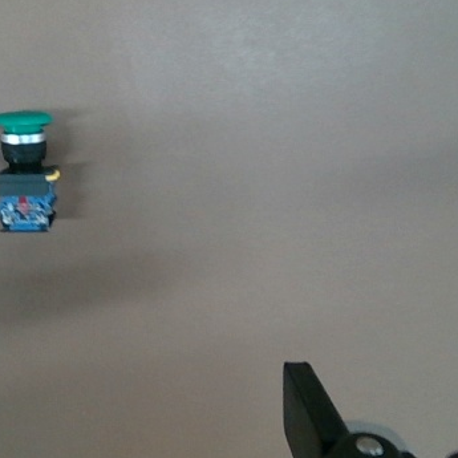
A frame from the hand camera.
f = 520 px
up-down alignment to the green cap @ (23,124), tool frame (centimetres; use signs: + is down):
-8
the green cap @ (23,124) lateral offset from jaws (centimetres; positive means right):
-8
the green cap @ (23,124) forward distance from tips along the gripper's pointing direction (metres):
0.18
